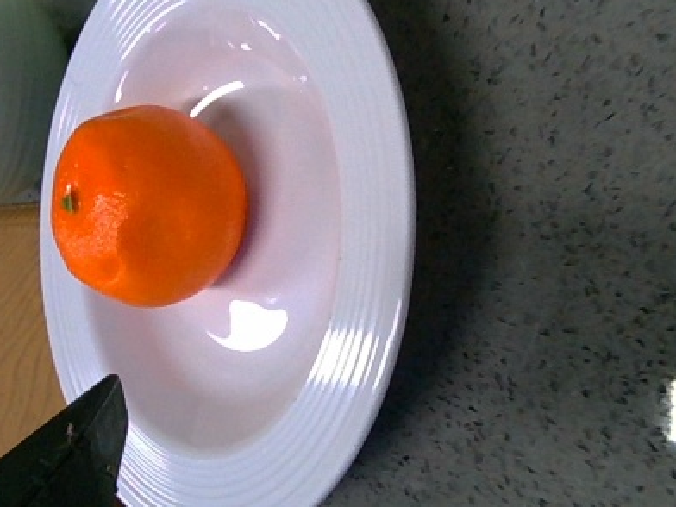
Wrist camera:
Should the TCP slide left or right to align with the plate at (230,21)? Left
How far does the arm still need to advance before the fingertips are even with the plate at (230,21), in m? 0.177 metres
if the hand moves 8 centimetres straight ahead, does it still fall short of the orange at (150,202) Yes
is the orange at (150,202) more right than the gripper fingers No
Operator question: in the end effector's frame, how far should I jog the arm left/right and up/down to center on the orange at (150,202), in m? 0.070 metres to the left / 0.033 metres down
